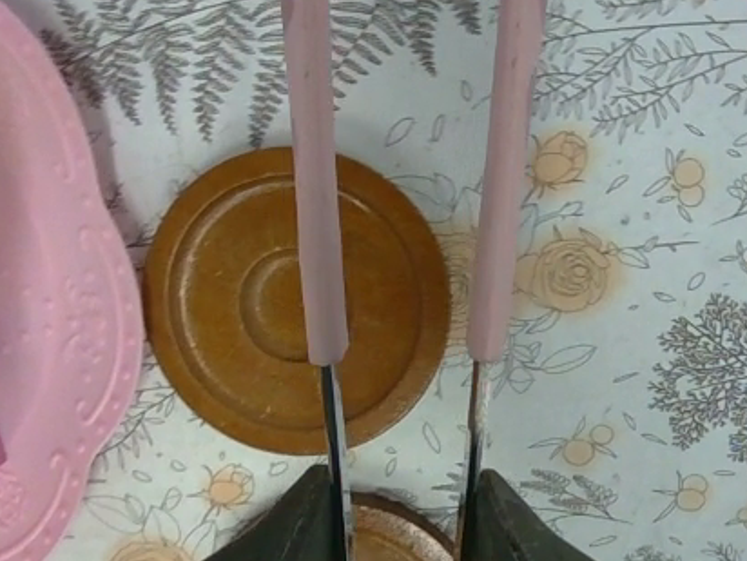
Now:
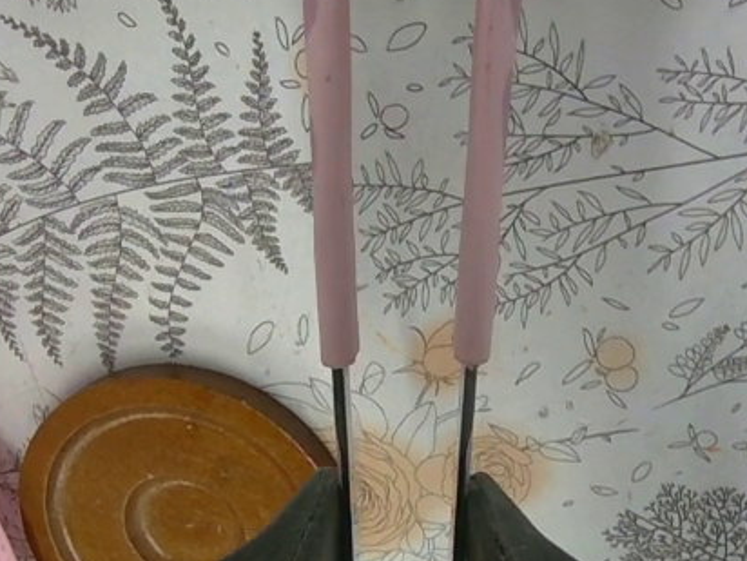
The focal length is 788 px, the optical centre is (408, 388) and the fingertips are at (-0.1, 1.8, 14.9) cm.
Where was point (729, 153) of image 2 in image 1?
out of view
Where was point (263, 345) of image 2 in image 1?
[400, 140]
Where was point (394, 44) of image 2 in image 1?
out of view
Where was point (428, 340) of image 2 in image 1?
[542, 147]
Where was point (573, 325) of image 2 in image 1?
[659, 145]
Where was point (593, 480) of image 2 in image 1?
[657, 286]
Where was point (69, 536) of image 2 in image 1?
[185, 305]
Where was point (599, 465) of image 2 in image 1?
[663, 273]
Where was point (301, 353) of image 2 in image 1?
[433, 150]
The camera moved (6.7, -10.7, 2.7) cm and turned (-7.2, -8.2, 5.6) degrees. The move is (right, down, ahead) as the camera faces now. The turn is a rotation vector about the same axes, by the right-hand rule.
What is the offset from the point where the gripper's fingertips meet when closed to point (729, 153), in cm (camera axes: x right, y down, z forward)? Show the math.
Same point in image 1: out of view, so can't triangulate
Depth by eye ≈ 18.9 cm
Right of the camera = (x - centre x) · depth / focal length = (729 - 408) · 18.9 / 788 = 7.7 cm
Down from the camera = (y - centre y) · depth / focal length = (153 - 388) · 18.9 / 788 = -5.6 cm
From the fingertips = (right, down, depth) - fingertips = (7.7, -5.6, 18.9) - (-0.1, 1.8, 14.9) = (7.8, -7.4, 4.0) cm
Between the fingers? no
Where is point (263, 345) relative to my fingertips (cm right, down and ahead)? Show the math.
Same point in image 1: (400, 140)
Lens distortion: small
With the camera's turn undone = (400, 140) rotated by (7.2, 8.2, -5.6) degrees = (485, 20)
Shift in y = 20 - 345 = -325 px
Pixels from centre = 20 - 388 = -368 px
Depth = (focal length · move down - pixels from centre · move ahead) / shift = (788 · (-10.7) - (-368) · 2.7) / (-325) = (-8431.6 - (-993.6)) / (-325) = -7438 / (-325) = 22.9 cm
Right of the camera = (x - centre x) · depth / focal length = (263 - 408) · 22.9 / 788 = -4.2 cm
Down from the camera = (y - centre y) · depth / focal length = (345 - 388) · 22.9 / 788 = -1.2 cm
From the fingertips = (right, down, depth) - fingertips = (-4.2, -1.2, 22.9) - (-0.1, 1.8, 14.9) = (-4.1, -3.0, 8.0) cm
Between the fingers? no
